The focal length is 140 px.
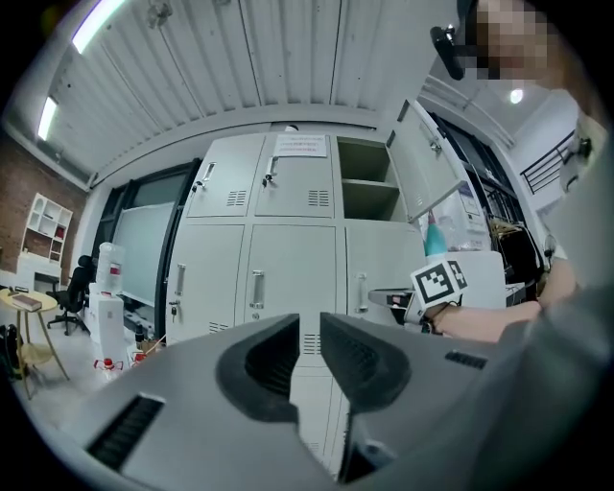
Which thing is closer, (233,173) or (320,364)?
(320,364)

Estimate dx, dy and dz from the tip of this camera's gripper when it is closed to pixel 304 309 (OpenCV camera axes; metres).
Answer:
(-0.018, 0.125, 0.271)

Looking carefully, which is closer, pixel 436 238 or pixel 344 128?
pixel 436 238

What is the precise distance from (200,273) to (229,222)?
7.82 inches

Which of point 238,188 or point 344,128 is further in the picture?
point 344,128

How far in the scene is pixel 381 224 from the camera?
0.45 m

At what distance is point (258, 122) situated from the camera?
1.20 m

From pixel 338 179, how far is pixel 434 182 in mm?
313

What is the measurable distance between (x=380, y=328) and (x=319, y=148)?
2.139 ft

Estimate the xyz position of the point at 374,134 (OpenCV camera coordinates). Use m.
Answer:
(0.696, -1.162, 1.223)

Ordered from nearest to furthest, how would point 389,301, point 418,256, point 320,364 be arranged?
point 389,301 < point 320,364 < point 418,256

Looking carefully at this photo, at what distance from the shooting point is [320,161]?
519 millimetres

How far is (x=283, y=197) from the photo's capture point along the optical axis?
47.5 cm

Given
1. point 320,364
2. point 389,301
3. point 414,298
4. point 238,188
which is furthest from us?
point 238,188

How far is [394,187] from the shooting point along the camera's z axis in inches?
22.07

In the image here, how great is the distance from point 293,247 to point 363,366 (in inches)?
14.92

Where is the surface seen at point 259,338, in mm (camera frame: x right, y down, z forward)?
(-27, 51, 69)

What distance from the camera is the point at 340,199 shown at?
47.3 centimetres

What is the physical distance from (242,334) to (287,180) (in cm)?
51.0

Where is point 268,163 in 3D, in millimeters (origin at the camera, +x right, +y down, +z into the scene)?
(-157, -322, 515)

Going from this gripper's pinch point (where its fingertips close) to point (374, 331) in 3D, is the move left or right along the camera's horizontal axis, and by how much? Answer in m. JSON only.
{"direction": "right", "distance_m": 0.029}

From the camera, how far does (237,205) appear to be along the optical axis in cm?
46.7

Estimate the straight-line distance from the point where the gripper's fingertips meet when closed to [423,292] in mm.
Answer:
182

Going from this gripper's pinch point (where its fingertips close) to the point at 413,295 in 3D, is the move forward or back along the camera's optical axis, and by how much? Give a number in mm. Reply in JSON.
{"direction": "forward", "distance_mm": 91}

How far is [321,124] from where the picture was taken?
4.089ft

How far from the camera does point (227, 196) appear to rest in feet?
1.57

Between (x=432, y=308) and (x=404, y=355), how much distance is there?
195 mm
